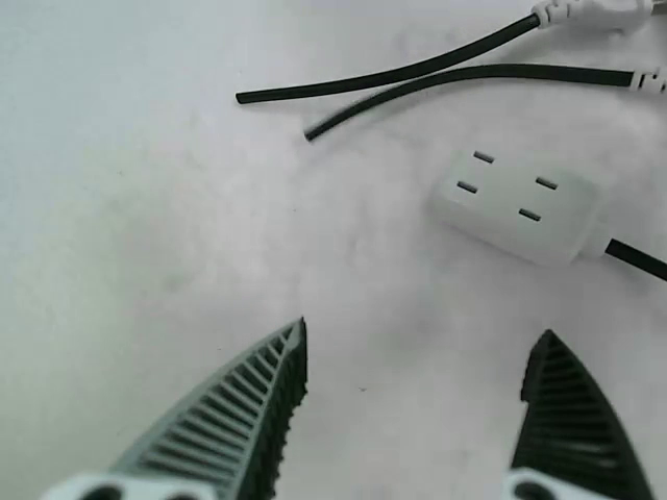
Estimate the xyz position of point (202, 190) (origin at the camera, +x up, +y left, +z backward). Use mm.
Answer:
(26, 56, -202)

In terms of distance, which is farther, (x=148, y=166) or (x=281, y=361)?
(x=148, y=166)

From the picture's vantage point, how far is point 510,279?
163 mm

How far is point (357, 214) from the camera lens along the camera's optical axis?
0.18 meters

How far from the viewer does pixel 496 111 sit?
0.594ft

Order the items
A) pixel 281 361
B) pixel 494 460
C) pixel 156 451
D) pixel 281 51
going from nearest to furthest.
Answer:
1. pixel 156 451
2. pixel 281 361
3. pixel 494 460
4. pixel 281 51

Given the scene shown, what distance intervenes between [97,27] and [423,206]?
0.20 metres

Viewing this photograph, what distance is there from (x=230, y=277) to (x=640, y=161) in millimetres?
155

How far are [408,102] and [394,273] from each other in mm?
71

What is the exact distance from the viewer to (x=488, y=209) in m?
0.17

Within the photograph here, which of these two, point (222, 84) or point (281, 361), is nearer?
point (281, 361)

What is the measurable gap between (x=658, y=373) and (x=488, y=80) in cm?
11.9

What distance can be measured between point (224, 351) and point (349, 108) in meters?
0.11

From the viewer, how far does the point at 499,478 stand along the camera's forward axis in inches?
5.84

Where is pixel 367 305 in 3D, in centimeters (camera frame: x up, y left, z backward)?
(-2.0, -1.2, -17.2)

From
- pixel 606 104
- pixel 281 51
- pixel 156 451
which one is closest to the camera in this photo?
pixel 156 451

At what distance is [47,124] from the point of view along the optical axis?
0.766 feet

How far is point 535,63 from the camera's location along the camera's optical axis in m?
0.18

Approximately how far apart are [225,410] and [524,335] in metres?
0.11

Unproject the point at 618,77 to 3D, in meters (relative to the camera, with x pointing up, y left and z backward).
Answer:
(0.063, -0.104, -0.173)

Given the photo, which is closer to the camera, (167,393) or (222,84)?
(167,393)

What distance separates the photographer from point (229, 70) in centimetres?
21.6

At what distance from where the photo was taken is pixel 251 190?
197 millimetres
